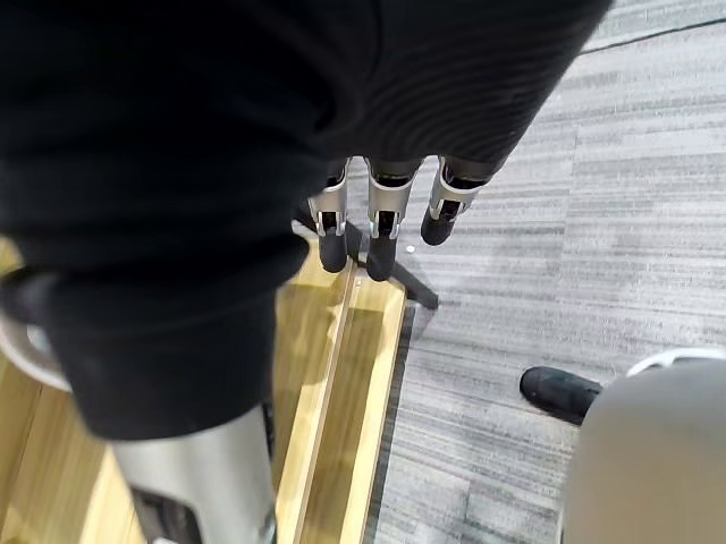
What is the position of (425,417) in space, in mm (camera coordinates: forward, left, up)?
(559, -120, -213)

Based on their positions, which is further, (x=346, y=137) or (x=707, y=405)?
(x=707, y=405)

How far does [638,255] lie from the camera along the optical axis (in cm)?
47.8

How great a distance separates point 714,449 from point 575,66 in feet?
2.196

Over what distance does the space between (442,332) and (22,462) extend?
538mm

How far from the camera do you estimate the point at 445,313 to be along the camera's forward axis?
584 mm

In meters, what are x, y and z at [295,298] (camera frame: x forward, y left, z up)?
(0.390, 0.066, -0.012)

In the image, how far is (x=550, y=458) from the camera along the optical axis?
47.1cm

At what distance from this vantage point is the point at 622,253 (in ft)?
1.599

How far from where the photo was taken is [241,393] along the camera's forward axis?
5.2 centimetres

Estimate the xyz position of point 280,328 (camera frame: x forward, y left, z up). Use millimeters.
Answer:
(392, 83, -46)

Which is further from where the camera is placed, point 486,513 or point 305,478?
point 486,513

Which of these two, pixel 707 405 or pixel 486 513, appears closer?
pixel 707 405

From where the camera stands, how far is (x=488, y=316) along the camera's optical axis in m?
0.549

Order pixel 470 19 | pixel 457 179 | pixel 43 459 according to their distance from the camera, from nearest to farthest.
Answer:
pixel 470 19
pixel 457 179
pixel 43 459

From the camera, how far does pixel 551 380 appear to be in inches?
18.70

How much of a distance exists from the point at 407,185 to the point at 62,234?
0.327 ft

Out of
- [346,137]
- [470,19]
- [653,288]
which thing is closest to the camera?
[470,19]

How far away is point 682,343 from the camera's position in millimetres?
435

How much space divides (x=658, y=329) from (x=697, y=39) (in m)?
0.454

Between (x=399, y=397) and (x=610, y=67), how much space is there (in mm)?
649

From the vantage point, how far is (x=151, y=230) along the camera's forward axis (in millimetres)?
41

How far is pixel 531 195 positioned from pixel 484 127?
576mm
